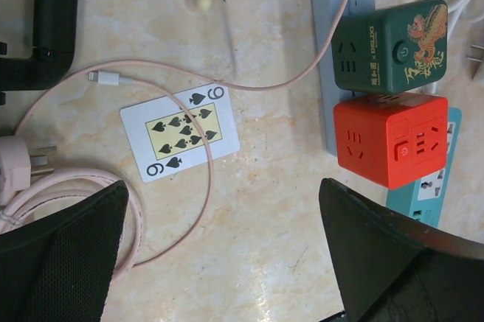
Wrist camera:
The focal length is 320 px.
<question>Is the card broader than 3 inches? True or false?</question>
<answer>false</answer>
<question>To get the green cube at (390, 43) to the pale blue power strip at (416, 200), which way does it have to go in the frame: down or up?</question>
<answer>down</answer>
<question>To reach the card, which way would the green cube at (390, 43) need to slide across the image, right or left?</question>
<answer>left</answer>
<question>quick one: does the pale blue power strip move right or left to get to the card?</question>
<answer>left</answer>
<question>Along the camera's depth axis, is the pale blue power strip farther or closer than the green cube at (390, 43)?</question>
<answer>farther</answer>
